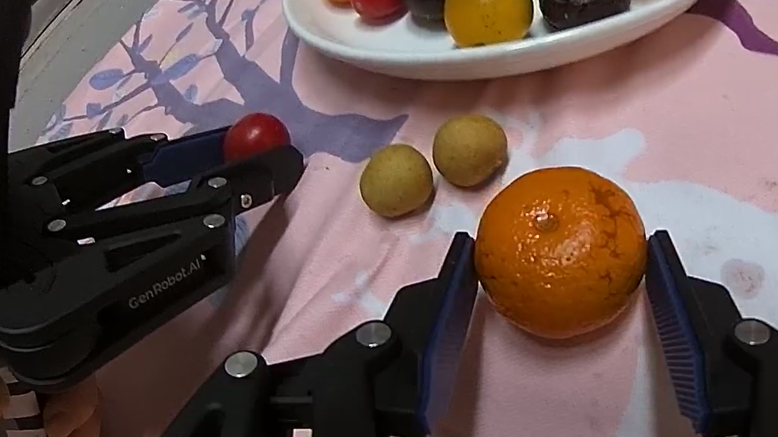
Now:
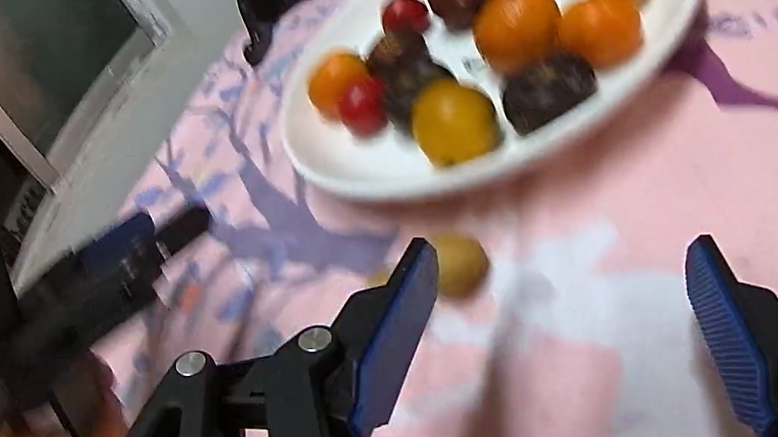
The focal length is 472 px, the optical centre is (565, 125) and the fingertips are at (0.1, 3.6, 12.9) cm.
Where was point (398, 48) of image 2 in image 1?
out of view
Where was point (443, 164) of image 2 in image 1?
[471, 44]
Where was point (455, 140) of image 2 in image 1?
[490, 20]
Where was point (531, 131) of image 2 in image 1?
[565, 29]
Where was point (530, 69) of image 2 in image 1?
out of view
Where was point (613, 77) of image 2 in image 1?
[646, 2]
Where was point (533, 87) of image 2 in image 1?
out of view
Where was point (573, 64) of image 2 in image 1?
out of view
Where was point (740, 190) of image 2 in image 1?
[767, 121]
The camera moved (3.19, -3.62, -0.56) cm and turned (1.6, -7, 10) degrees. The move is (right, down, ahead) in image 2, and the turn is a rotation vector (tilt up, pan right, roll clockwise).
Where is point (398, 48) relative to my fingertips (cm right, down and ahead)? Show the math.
In image 1: out of view, so can't triangulate
Depth ≈ 26.0 cm
Right of the camera ≈ -9.7 cm
Down from the camera ≈ -4.5 cm
Offset = (right, down, depth) - fingertips = (-9.7, -4.5, 26.0) - (0.1, 3.6, 12.9) = (-9.8, -8.1, 13.1) cm
Is that point where the fingertips would close? no
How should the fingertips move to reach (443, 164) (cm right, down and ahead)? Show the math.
In image 1: (471, 44)
Lens distortion: small
With the camera's turn undone = (471, 44) rotated by (-1.6, 7, -10) degrees = (519, 71)
Parallax in y = 71 - 164 = -93 px
Pixels from centre = 71 - 125 = -54 px
Depth = (focal length × move down - pixels from centre × move ahead) / parallax = (472 × (-3.62) - (-54) × (-0.56)) / (-93) = (-1708.64 - 30.24) / (-93) = -1738.88 / (-93) = 18.7 cm
Right of the camera ≈ -5.0 cm
Down from the camera ≈ 1.6 cm
Offset = (right, down, depth) - fingertips = (-5.0, 1.6, 18.7) - (0.1, 3.6, 12.9) = (-5.1, -2.0, 5.8) cm
Is that point where the fingertips would close? no
